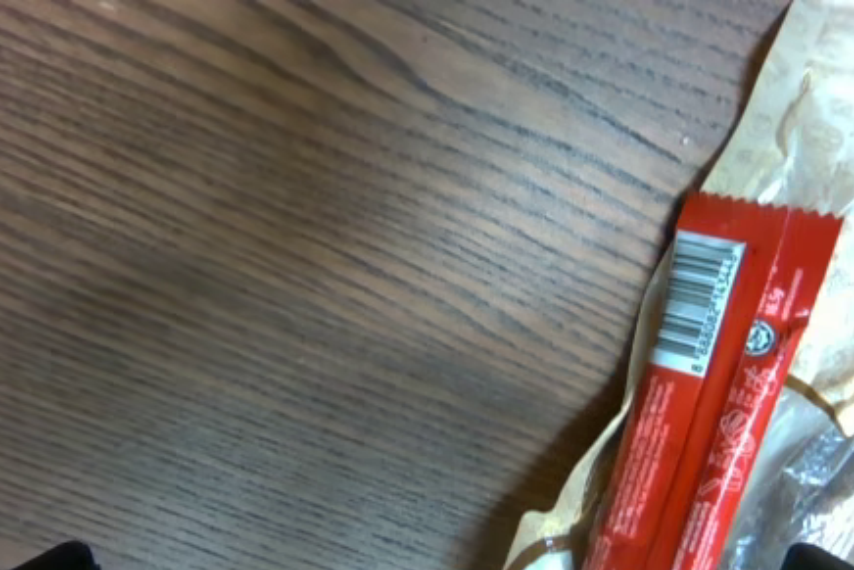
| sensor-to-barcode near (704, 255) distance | 0.150 meters |
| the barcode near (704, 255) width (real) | 0.013 meters |
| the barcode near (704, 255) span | 0.032 meters |
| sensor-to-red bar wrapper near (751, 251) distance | 0.145 meters |
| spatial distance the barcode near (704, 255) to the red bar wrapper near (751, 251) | 0.010 meters |
